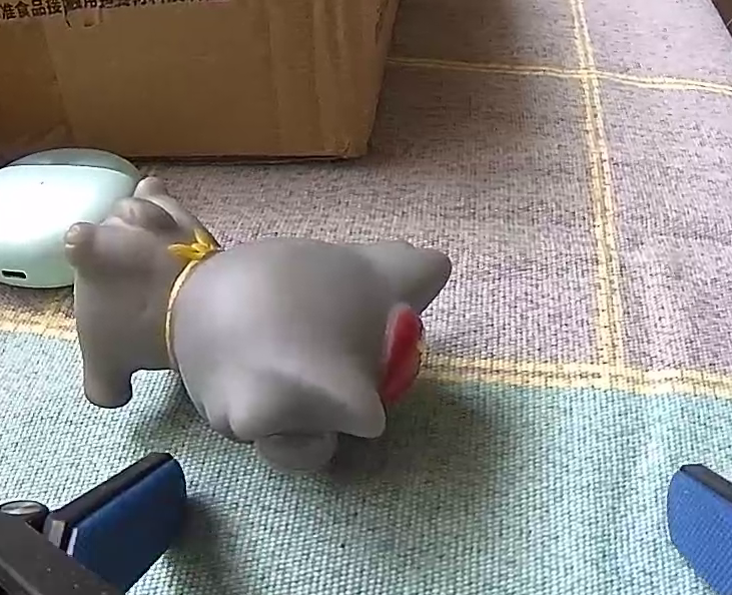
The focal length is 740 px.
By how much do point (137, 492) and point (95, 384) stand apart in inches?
1.69

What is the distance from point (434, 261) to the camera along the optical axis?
14.4 centimetres

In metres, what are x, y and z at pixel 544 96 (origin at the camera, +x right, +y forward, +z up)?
(0.066, 0.269, 0.076)

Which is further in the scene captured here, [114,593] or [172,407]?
[172,407]

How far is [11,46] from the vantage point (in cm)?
20.8

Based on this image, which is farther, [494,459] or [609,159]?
[609,159]

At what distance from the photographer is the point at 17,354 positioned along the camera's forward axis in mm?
187

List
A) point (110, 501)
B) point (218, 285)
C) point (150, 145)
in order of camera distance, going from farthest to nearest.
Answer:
1. point (150, 145)
2. point (218, 285)
3. point (110, 501)

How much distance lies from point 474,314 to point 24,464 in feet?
0.39

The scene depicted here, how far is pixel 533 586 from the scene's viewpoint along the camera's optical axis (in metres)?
0.14

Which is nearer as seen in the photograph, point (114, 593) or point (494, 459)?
point (114, 593)

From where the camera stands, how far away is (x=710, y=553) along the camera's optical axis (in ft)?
0.37

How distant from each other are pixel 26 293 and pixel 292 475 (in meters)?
0.10

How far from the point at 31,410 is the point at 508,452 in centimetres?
11.7

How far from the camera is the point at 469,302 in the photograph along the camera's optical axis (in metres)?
0.20

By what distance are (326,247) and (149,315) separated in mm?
41

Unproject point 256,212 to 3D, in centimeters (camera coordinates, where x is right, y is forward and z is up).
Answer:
(-3.3, 22.5, 2.6)

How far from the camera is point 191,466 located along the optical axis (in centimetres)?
16.2

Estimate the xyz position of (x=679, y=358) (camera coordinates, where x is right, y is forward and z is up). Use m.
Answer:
(0.079, 0.177, -0.015)

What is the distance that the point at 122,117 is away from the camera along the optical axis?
22.7cm

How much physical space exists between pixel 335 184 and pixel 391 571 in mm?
128

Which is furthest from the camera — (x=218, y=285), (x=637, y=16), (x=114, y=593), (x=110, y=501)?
(x=637, y=16)

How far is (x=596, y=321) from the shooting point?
188mm
